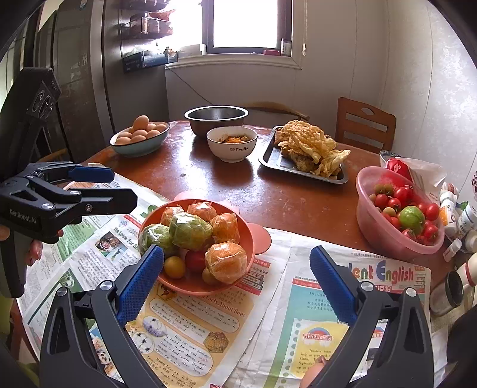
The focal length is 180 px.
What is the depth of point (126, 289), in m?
0.064
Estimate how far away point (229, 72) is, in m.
0.978
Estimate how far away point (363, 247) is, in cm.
22.8
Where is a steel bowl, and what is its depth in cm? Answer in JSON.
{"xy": [216, 112], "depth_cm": 56.5}
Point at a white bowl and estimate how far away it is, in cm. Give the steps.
Pixel: (231, 152)
Edges: (208, 144), (255, 144)
Apparent size = 255 − 208 = 47 px
Actual size ≈ 10.0 cm
Distance from the camera = focal length × actual size ÷ apparent size = 180 × 10.0 ÷ 47 = 38.3 cm
